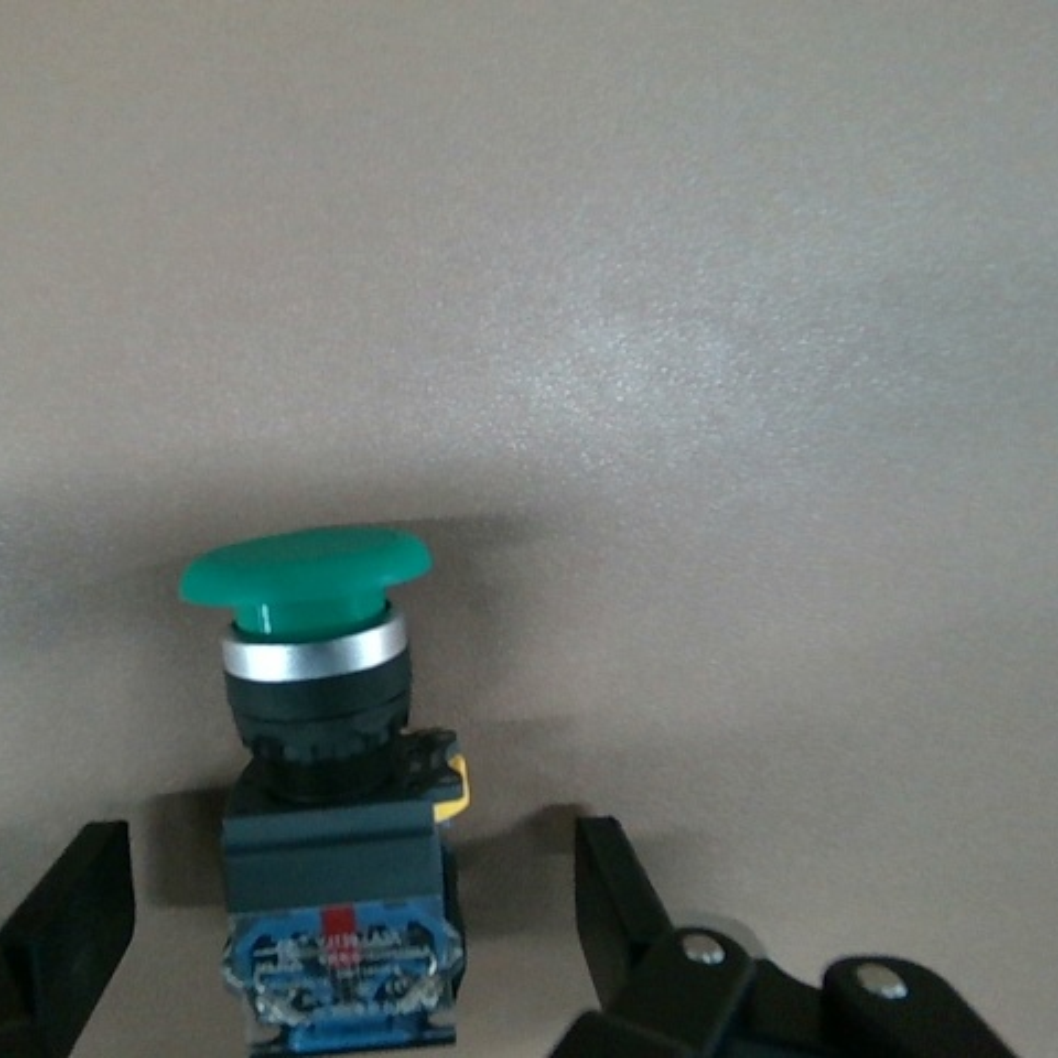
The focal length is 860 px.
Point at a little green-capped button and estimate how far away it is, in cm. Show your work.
Pixel: (303, 585)
Edge pixels: (192, 601), (427, 568)
Size in pixels = √((427 - 192)² + (601 - 568)²) = 237 px
Physical size ≈ 3.7 cm
Distance = focal length × physical size / size in pixels = 860 × 3.7 / 237 = 13.4 cm
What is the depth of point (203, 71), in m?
0.148
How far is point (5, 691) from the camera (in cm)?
15.8
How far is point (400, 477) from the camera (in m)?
0.153
